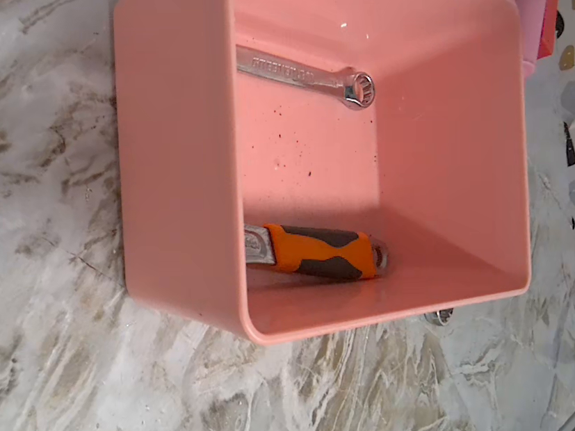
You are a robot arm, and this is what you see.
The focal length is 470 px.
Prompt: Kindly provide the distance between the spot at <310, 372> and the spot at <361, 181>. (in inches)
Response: Close to 5.0 inches.

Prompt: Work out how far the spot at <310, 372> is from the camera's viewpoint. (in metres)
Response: It's about 0.306 metres away.

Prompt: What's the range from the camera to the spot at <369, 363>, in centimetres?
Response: 35.7 centimetres from the camera.

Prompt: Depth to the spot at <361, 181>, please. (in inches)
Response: I'd say 14.0 inches.

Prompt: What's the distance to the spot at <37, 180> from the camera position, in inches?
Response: 7.0 inches or so.

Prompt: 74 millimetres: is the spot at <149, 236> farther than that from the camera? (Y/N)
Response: Y

